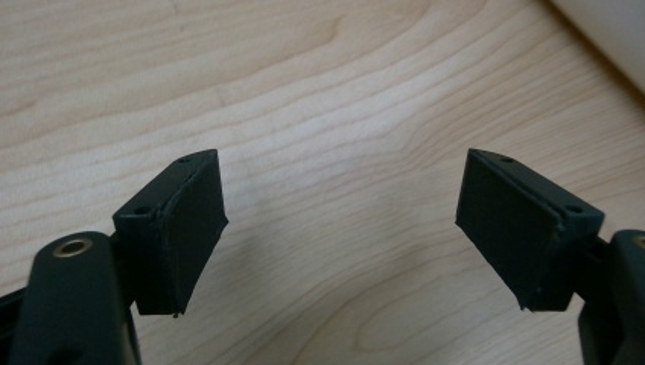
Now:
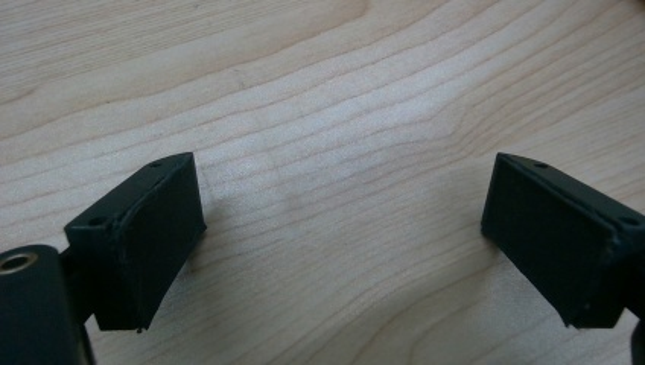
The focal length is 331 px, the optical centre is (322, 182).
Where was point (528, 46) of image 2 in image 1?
[473, 72]
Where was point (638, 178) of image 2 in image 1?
hidden
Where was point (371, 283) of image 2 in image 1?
[328, 275]
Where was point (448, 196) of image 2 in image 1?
[396, 203]
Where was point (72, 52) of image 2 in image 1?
[68, 68]
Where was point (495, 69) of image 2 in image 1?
[443, 92]
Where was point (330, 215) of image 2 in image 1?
[296, 217]
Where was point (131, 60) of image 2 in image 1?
[122, 77]
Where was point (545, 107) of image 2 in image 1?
[483, 126]
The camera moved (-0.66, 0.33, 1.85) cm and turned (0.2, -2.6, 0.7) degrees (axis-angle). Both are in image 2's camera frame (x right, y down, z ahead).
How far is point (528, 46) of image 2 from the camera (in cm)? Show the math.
Match in image 1: (473, 72)
Lens distortion: small
Corrected for the turn = (473, 72) rotated by (-0.2, 2.6, -0.7) degrees = (490, 69)
Disparity in x = 490 − 528 = -38 px
Pixels from centre = 490 − 322 = 168 px
Depth = (focal length × move right − pixels from centre × move ahead) ÷ disparity = (331 × (-0.66) − 168 × 1.85) ÷ (-38) = (-218.46 − 310.8) ÷ (-38) = -529.26 ÷ (-38) = 13.9 cm
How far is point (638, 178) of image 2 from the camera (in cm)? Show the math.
Match in image 1: hidden, so can't triangulate
Depth by eye ≈ 11.1 cm
